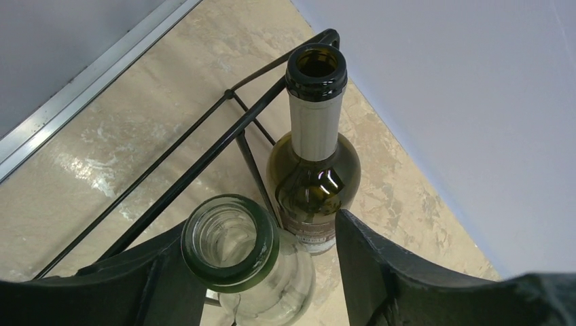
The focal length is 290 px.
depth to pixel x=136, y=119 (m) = 0.302
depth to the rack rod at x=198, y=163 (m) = 0.133
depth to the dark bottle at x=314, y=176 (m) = 0.197
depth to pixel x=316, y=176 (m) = 0.197
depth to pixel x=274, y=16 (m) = 0.381
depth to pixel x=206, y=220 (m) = 0.114
